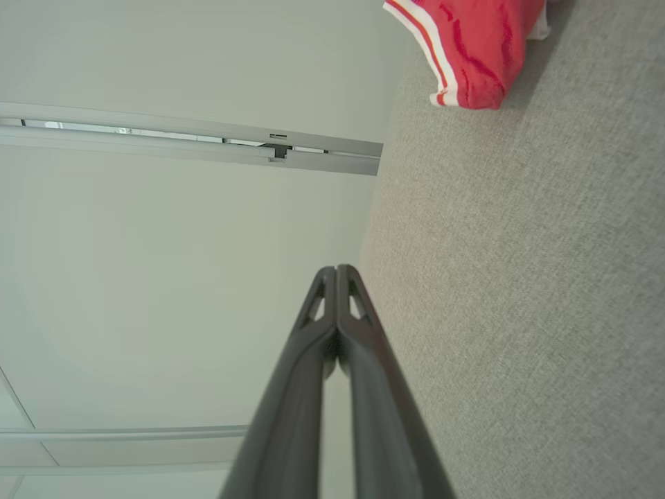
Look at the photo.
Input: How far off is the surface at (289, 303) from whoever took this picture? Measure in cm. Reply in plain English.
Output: Seen from the camera, the surface at (289, 303) lies at a depth of 92.7 centimetres.
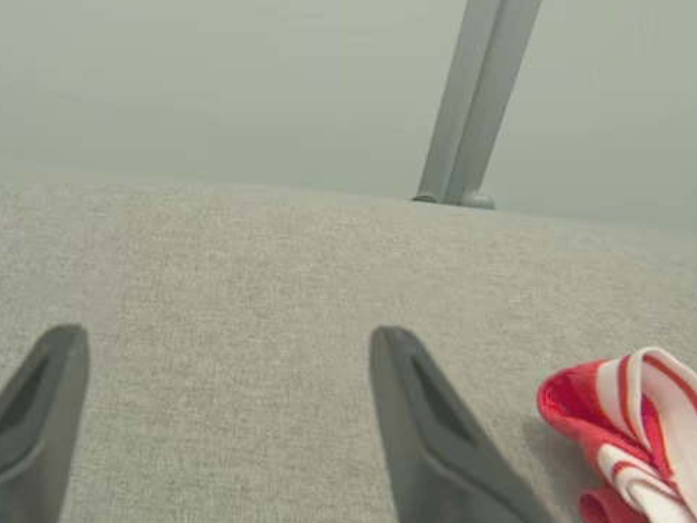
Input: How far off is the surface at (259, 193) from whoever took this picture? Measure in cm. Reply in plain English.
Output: Seen from the camera, the surface at (259, 193) lies at a depth of 44.0 centimetres.
